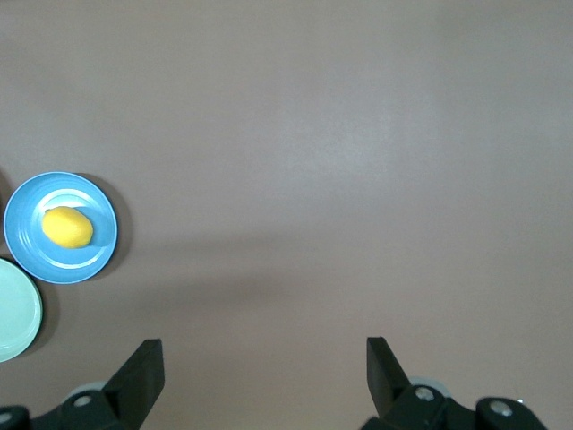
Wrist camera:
Query: The pale green plate at column 10, row 309 from the spot at pixel column 467, row 106, distance?
A: 90.3 centimetres
B: 44.1 centimetres
Result: A: 90.3 centimetres
Query: How far back from the lens is the pale green plate at column 10, row 309?
A: 92.3 centimetres
B: 63.3 centimetres
Result: B: 63.3 centimetres
Query: How far is the spot at pixel column 106, row 82 located from the spot at pixel column 192, row 125?
A: 17.2 centimetres
B: 10.9 centimetres
Result: A: 17.2 centimetres
